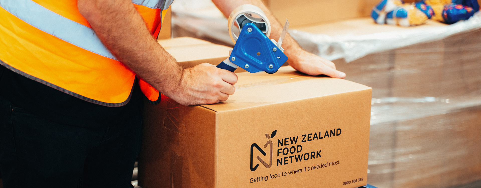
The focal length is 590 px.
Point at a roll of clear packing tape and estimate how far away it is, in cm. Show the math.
Position in the image: (247, 17)
Edges: (227, 20), (268, 19)
Apparent span = sqrt((268 - 227)**2 + (20 - 19)**2) = 41 px
Physical span ~ 10.0 cm
Depth = focal length * physical span / apparent span = 590 * 10.0 / 41 = 143.9 cm
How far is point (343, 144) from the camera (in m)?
1.63
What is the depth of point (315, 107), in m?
1.55
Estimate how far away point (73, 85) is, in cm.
139.4
